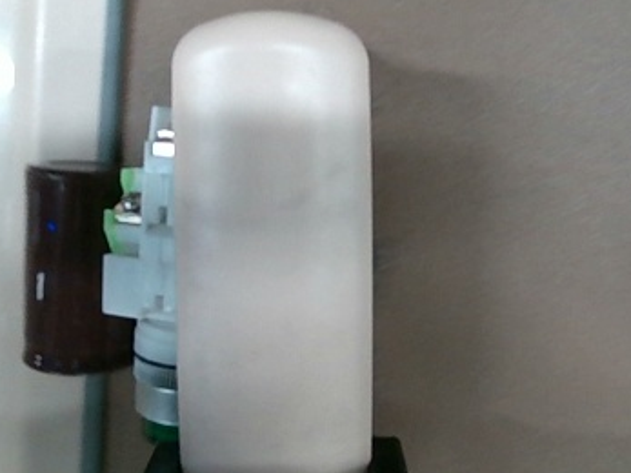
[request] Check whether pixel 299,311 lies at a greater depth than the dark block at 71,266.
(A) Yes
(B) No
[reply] B
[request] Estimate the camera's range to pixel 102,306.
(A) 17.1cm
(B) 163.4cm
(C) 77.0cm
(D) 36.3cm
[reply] A
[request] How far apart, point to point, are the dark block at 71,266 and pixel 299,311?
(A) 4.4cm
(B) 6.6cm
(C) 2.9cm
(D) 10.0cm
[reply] B
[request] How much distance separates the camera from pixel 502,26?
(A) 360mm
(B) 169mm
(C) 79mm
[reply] B
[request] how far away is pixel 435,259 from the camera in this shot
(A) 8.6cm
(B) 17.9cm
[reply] B
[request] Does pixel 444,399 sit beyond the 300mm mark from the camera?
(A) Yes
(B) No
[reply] B
